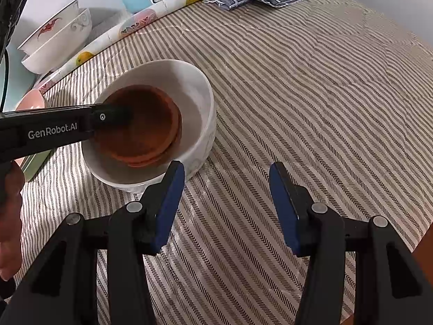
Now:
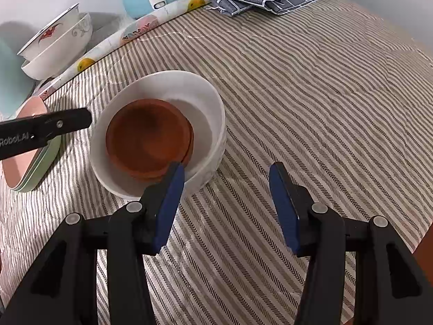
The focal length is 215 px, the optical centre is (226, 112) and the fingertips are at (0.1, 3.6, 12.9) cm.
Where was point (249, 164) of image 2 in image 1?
[241, 154]
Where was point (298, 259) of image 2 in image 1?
[291, 256]
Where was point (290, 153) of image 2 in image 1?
[284, 144]
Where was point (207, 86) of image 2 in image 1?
[199, 75]
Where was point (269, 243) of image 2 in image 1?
[260, 238]
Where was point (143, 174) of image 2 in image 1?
[131, 161]
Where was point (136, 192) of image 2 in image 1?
[125, 180]
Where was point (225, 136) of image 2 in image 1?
[215, 124]
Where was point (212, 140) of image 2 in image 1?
[201, 128]
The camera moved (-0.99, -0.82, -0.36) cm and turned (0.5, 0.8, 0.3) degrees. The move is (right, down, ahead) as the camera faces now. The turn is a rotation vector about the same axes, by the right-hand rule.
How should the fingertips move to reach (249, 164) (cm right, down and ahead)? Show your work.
In image 1: (241, 154)
Lens distortion: small
Without the rotation = (241, 154) rotated by (-0.5, -0.8, -0.3) degrees = (238, 156)
Disparity in x = 238 - 249 = -11 px
Pixels from centre = 238 - 226 = 12 px
Depth = (focal length × move right - pixels from centre × move ahead) / disparity = (215 × (-0.99) - 12 × (-0.36)) / (-11) = (-212.85 - (-4.32)) / (-11) = -208.53 / (-11) = 19.0 cm
Right of the camera ≈ 2.0 cm
Down from the camera ≈ 4.8 cm
Offset = (right, down, depth) - fingertips = (2.0, 4.8, 19.0) - (0.1, 3.6, 12.9) = (1.9, 1.2, 6.1) cm
Would closing now pinch that exact spot? no
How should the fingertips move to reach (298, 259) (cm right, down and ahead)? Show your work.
In image 1: (291, 256)
Lens distortion: too large to triangulate
Depth ≈ 13.5 cm
Right of the camera ≈ 5.7 cm
Down from the camera ≈ 11.8 cm
Offset = (right, down, depth) - fingertips = (5.7, 11.8, 13.5) - (0.1, 3.6, 12.9) = (5.6, 8.2, 0.6) cm
Would closing now pinch that exact spot? no
